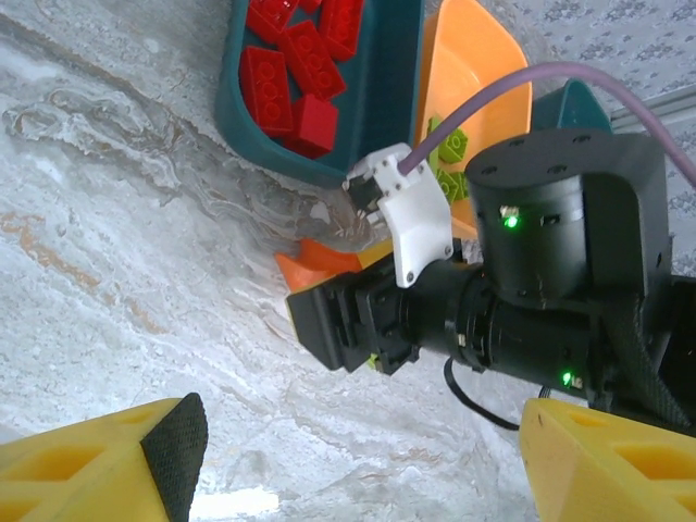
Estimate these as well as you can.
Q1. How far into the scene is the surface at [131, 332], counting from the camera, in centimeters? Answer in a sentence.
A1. From where the picture was taken, the surface at [131, 332] is about 28.4 centimeters away.

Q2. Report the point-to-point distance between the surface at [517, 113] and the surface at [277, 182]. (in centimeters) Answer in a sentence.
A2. A straight line from the surface at [517, 113] to the surface at [277, 182] would be 30.9 centimeters long.

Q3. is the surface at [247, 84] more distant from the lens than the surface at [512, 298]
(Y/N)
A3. Y.

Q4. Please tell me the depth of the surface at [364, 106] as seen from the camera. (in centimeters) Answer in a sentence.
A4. Measured from the camera, the surface at [364, 106] is 41.3 centimeters away.

